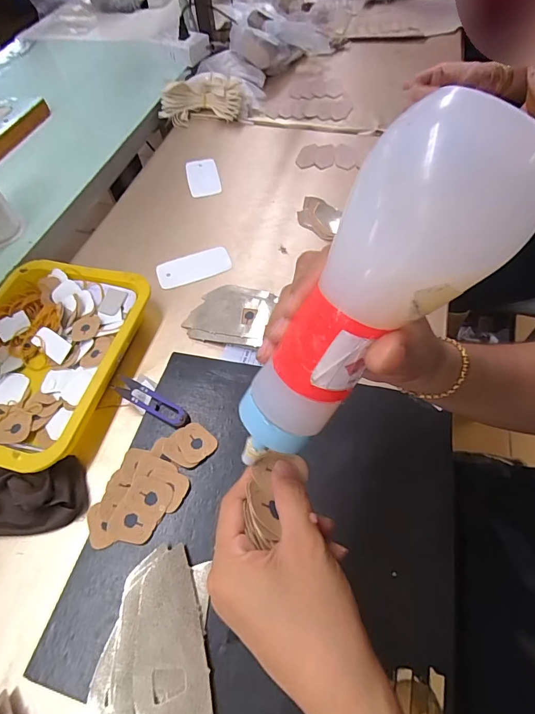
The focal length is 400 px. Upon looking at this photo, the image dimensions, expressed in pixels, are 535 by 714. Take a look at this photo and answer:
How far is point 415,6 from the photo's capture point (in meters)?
0.987

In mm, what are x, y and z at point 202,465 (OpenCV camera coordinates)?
(-63, 103, 383)

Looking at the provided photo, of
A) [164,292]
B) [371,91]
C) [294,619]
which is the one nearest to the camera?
[294,619]

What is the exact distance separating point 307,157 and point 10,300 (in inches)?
20.21

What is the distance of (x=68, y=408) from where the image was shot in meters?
0.439

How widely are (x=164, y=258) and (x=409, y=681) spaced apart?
0.522 meters

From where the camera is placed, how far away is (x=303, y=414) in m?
0.211

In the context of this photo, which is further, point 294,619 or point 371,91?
point 371,91

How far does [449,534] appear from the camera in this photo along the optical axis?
1.120ft

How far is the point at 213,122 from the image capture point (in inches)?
29.76

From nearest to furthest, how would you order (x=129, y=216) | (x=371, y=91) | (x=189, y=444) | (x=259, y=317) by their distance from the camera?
(x=189, y=444) < (x=259, y=317) < (x=129, y=216) < (x=371, y=91)

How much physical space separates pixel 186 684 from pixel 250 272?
43.3 centimetres

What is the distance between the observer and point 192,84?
2.449 feet

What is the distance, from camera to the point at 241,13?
831 millimetres

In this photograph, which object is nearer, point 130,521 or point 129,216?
point 130,521

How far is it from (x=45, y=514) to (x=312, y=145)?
0.681 m

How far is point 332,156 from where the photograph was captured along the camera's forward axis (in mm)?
671

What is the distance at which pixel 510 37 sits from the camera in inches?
29.08

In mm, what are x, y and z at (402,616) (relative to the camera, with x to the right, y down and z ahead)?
(103, 198, 315)

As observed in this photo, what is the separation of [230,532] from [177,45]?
96.1cm

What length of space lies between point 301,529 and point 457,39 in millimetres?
1130

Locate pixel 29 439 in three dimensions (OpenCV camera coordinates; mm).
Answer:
(-252, 87, 420)
